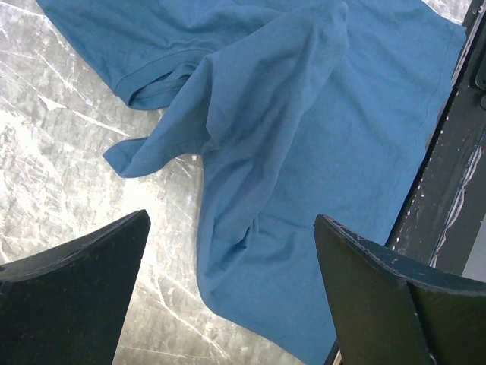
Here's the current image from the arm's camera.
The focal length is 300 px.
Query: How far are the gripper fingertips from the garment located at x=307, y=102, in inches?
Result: 5.9 inches
